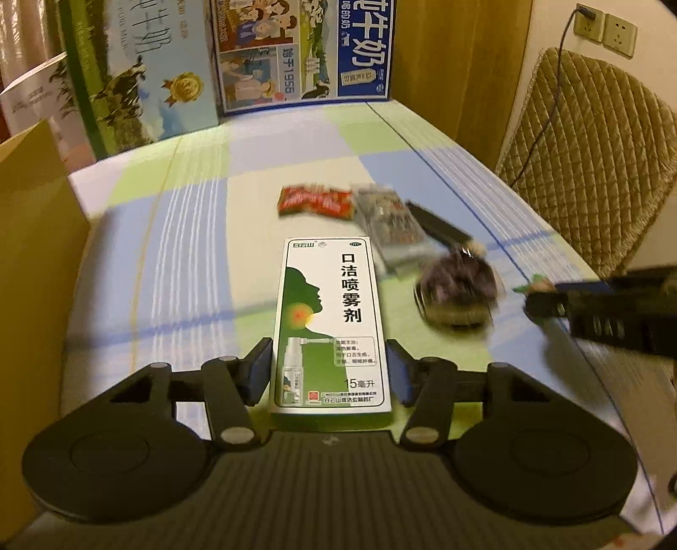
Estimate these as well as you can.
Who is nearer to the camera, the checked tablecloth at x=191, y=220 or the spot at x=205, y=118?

The checked tablecloth at x=191, y=220.

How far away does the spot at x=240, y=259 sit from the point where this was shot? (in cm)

23.4 cm.

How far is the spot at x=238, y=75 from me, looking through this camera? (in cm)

39.7 cm.

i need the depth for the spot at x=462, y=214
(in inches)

10.8 in.

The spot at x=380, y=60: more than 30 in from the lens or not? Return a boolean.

False

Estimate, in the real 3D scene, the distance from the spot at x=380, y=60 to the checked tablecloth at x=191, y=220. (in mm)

393 mm.

